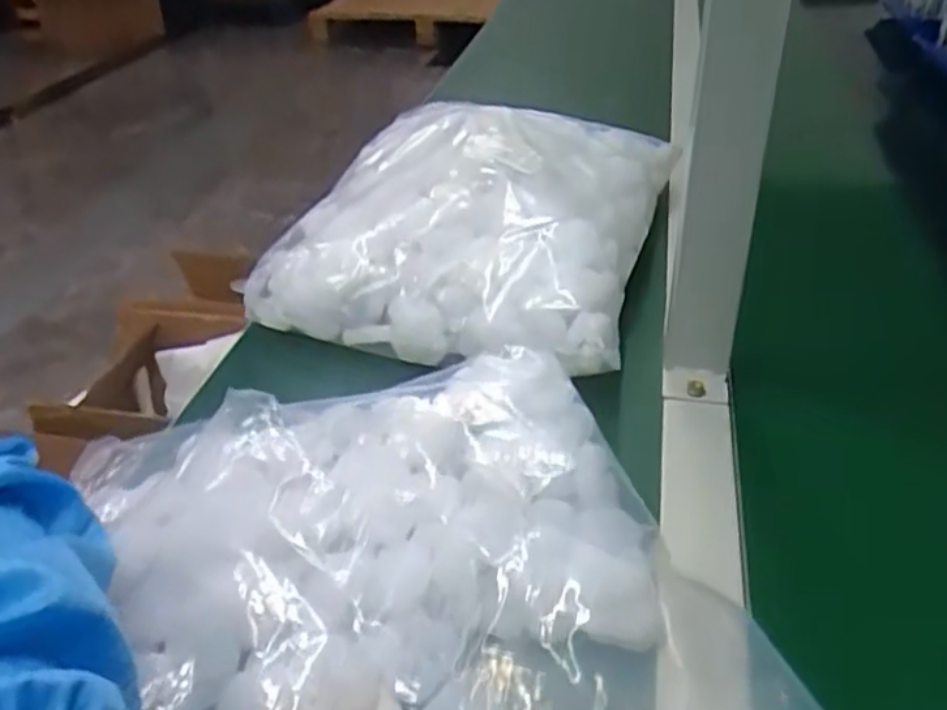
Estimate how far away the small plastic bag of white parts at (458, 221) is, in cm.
64.0
